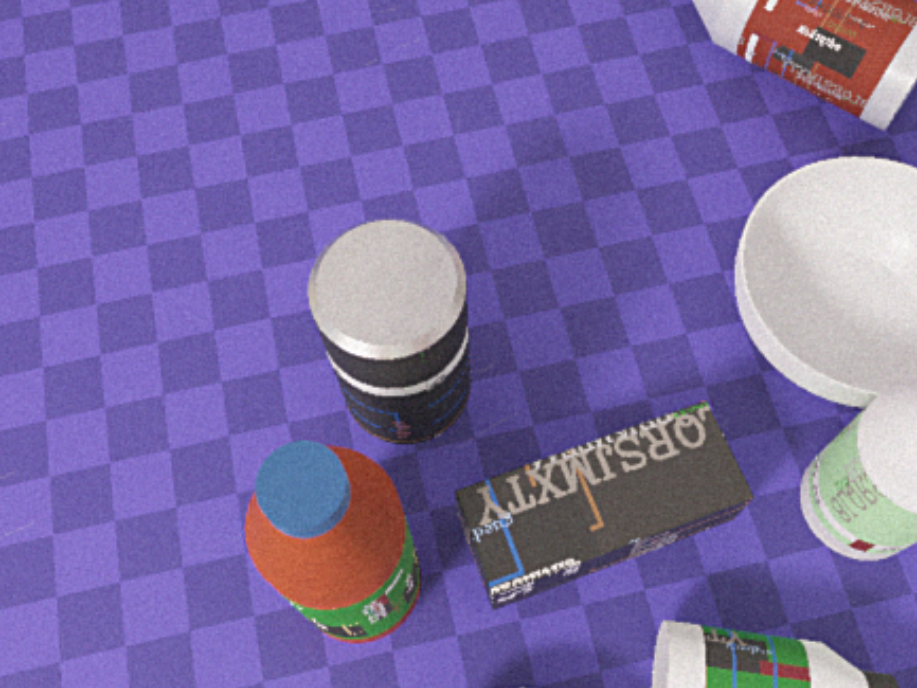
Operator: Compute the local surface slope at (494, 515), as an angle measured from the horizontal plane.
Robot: 0 degrees.
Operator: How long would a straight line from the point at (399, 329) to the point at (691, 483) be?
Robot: 16 centimetres.
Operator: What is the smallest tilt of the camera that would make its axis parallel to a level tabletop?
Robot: 67 degrees.
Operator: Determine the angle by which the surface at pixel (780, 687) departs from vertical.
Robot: 89 degrees.
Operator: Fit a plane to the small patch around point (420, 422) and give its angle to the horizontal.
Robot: 90 degrees.
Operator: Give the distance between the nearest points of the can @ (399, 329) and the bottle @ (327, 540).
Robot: 4 centimetres.
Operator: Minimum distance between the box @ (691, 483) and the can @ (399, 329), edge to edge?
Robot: 4 centimetres.
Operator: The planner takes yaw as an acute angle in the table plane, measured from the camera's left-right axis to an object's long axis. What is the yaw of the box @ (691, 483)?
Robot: 20 degrees.
